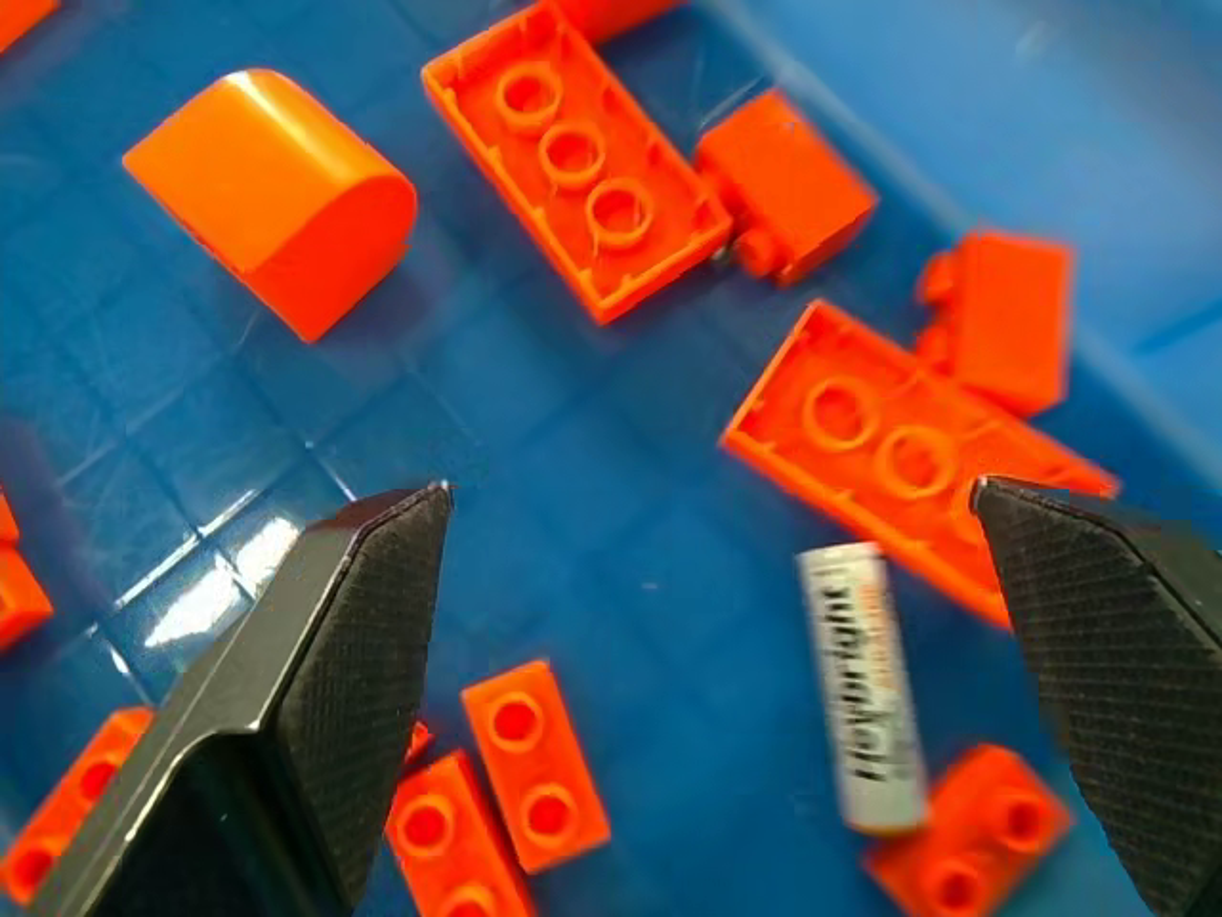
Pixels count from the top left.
What does the battery located at (865, 711) measure across? Measure in millimetres. Use a full sentence. The span of the battery located at (865, 711) from edge to edge is 13 mm.
Tell me the actual length of the battery located at (865, 711). Measure in millimetres. Use a full sentence. The longest visible dimension of the battery located at (865, 711) is 46 mm.
